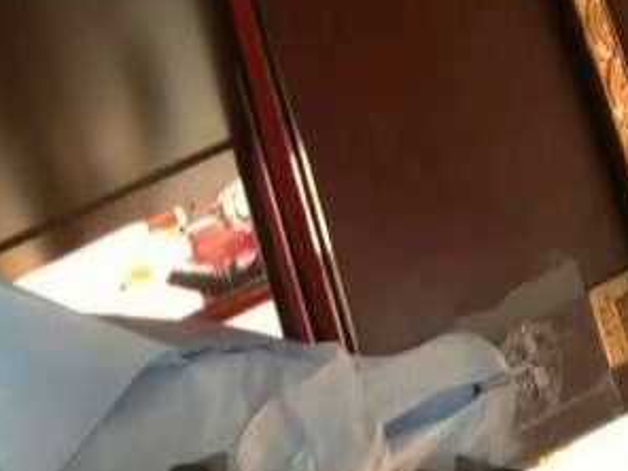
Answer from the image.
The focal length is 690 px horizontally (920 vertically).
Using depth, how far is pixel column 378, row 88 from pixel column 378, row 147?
2.0 cm.
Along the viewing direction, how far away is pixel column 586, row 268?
30.2 cm.
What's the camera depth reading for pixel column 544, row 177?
30.7 cm.
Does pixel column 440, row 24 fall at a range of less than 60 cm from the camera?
Yes.
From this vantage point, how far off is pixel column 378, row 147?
30.6 cm.
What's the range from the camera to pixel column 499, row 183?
30.6 cm.
